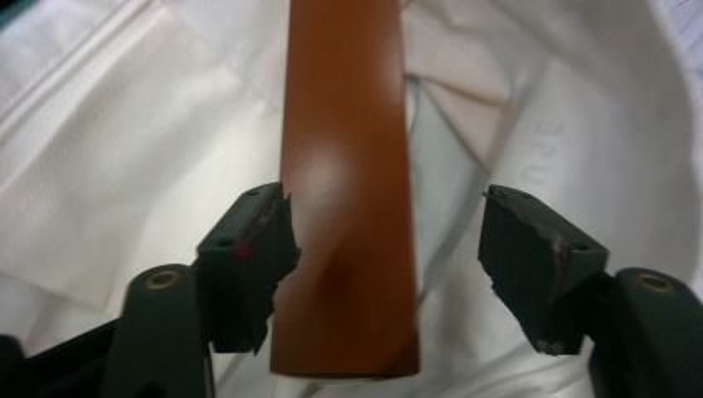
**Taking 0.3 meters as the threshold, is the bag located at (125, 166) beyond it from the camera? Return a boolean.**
false

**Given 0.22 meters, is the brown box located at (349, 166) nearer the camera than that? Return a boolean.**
true

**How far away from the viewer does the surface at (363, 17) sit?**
0.155 meters

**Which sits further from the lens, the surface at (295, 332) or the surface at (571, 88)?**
the surface at (571, 88)

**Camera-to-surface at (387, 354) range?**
0.110 meters

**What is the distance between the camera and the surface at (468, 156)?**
0.195 meters

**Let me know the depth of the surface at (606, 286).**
0.068 meters

